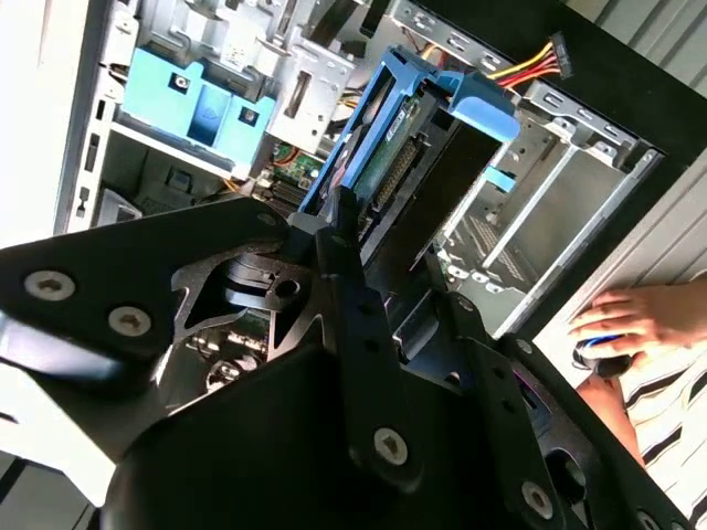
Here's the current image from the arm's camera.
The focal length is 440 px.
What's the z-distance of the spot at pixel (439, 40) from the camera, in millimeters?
243 millimeters, roughly.
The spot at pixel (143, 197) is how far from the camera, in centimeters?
Around 41.2 centimeters.
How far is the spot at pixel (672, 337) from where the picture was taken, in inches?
19.6 inches, roughly.
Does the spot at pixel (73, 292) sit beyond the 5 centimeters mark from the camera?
yep
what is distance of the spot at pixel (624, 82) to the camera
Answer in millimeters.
Looks like 249 millimeters.
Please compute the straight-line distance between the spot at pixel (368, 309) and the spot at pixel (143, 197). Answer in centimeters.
Roughly 38.4 centimeters in a straight line.
